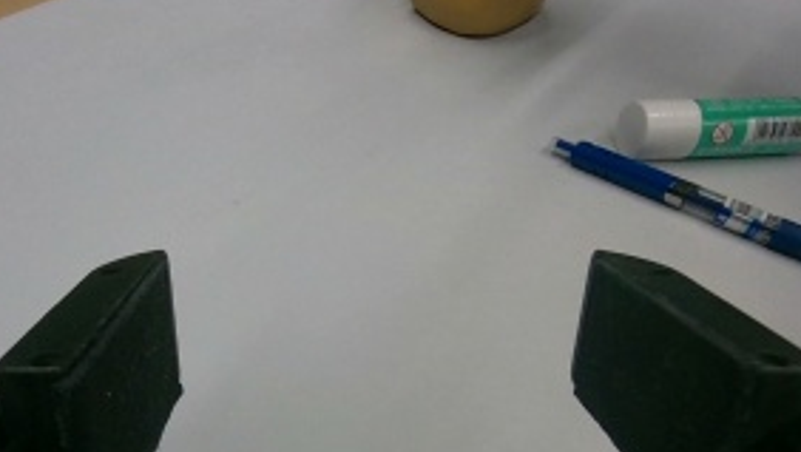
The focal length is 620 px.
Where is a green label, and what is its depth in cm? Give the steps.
Position in the image: (751, 126)
Edges: (754, 101), (756, 152)
Size in pixels = √((756 − 754)² + (152 − 101)²) = 51 px
Real size ≈ 2.2 cm
Distance from the camera = focal length × real size / size in pixels = 620 × 2.2 / 51 = 26.7 cm
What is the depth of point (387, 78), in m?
0.317
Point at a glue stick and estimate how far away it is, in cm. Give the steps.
Position in the image: (668, 129)
Edges: (730, 101), (732, 155)
Size in pixels = √((732 − 730)² + (155 − 101)²) = 54 px
Real size ≈ 2.3 cm
Distance from the camera = focal length × real size / size in pixels = 620 × 2.3 / 54 = 26.4 cm
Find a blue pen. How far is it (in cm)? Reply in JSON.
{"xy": [734, 214], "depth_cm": 24.7}
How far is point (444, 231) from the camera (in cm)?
24.7
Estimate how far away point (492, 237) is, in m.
0.246
